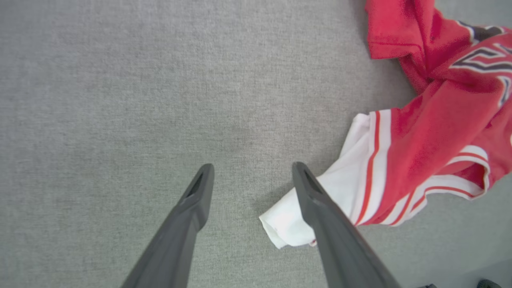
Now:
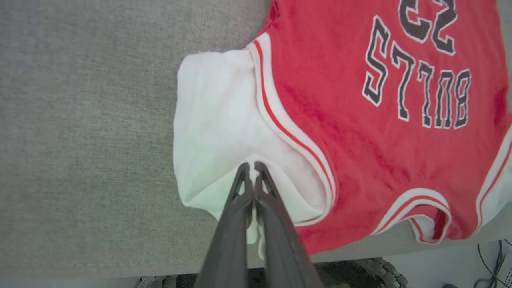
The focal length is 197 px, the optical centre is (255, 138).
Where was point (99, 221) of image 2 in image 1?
out of view
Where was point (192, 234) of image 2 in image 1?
out of view
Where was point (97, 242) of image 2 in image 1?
out of view
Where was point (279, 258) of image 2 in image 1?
on the gripper
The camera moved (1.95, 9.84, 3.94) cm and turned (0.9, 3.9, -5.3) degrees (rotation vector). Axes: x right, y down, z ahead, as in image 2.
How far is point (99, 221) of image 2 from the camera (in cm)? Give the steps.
Match in image 1: out of view, so can't triangulate
Depth by eye ~ 12.0 cm
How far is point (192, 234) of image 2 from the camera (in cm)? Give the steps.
Match in image 1: out of view, so can't triangulate
Depth by eye ~ 13.5 cm
